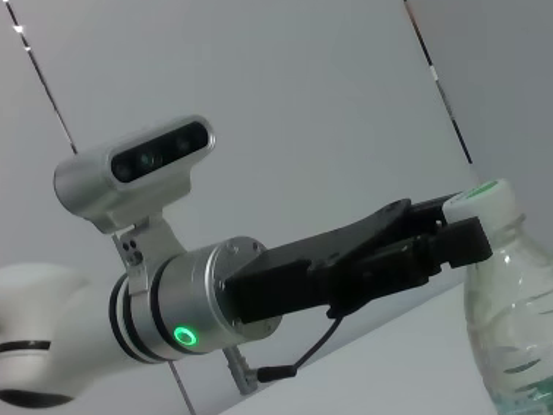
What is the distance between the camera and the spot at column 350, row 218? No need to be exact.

1.01 meters

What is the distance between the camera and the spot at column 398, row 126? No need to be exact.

1.02 meters

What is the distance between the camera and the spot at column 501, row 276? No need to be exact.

0.37 meters

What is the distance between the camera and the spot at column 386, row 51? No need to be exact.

1.01 meters

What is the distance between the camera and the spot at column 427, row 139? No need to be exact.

1.03 meters

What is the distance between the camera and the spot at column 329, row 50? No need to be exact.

0.99 meters

